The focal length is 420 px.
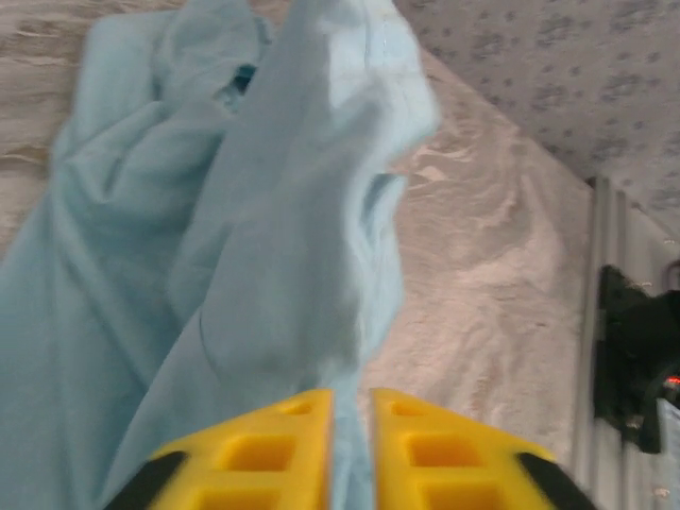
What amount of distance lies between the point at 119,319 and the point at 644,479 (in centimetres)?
39.8

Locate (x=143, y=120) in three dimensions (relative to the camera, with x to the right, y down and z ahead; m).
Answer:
(-0.117, -0.078, 0.240)

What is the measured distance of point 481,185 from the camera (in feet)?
1.463

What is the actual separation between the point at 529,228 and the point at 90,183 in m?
0.403

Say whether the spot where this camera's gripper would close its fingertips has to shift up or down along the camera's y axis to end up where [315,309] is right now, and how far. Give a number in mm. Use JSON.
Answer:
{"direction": "up", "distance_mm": 19}

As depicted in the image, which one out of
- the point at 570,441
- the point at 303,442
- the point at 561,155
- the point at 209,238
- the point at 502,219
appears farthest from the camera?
the point at 561,155

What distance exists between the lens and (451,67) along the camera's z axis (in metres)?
0.629

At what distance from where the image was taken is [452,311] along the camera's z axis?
327mm

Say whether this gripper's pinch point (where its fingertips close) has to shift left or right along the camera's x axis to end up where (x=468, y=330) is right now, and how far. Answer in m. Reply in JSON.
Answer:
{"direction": "right", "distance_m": 0.094}

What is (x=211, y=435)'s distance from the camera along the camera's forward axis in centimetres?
7.0

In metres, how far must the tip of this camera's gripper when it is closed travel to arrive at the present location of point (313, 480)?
0.035

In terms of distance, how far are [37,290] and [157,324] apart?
0.052m

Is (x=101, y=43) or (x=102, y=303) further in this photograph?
(x=101, y=43)

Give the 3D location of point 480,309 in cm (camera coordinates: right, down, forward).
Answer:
(11.2, 4.5, 34.4)

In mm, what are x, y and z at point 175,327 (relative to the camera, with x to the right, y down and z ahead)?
(-82, 35, 201)

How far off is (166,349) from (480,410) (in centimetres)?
21.3

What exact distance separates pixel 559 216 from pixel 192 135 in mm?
428

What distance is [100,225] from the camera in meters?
0.207

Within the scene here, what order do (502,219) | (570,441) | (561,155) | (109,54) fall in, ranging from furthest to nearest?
1. (561,155)
2. (502,219)
3. (570,441)
4. (109,54)

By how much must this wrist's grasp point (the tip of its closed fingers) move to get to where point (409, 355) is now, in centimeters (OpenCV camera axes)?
(4.3, 3.4, 19.4)

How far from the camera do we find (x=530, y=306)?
0.377 m

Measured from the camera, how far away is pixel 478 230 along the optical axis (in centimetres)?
40.1

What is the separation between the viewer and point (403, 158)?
1.329 feet

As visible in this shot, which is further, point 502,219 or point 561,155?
point 561,155

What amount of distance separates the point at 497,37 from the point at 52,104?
550mm

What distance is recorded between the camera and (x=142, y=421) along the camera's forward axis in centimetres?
15.3
